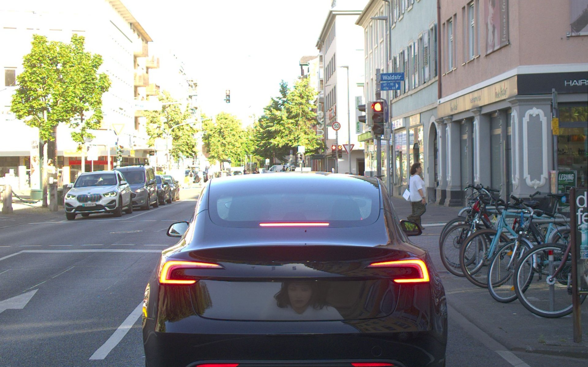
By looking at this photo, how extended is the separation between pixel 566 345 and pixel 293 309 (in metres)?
3.68

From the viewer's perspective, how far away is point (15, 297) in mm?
12381

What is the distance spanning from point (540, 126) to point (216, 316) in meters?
22.5

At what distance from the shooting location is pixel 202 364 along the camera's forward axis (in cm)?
572

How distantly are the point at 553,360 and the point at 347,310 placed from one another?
314cm

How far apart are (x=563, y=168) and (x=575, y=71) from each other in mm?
2496

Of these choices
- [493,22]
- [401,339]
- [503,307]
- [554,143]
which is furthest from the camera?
[493,22]

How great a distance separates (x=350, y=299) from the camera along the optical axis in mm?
5484

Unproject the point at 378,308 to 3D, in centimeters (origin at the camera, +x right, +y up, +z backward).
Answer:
(47, -69, -567)

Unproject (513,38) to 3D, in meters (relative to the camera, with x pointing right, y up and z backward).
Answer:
(6.08, 3.87, -28.88)

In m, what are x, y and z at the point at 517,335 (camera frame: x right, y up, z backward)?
(1.98, -1.37, -9.23)

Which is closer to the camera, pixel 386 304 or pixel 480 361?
pixel 386 304

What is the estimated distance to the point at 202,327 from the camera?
5821mm

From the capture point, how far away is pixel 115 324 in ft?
33.0

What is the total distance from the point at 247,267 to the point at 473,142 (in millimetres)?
32242

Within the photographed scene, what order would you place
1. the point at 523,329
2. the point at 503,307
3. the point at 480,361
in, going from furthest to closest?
the point at 503,307 → the point at 523,329 → the point at 480,361

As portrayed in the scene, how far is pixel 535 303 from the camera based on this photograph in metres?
10.1

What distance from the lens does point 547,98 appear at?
2702 cm

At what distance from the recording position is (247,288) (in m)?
5.77

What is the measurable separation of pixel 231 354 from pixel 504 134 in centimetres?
2751

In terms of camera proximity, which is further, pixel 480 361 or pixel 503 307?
pixel 503 307

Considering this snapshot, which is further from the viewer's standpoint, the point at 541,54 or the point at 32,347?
the point at 541,54

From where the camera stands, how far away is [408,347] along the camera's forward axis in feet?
18.7
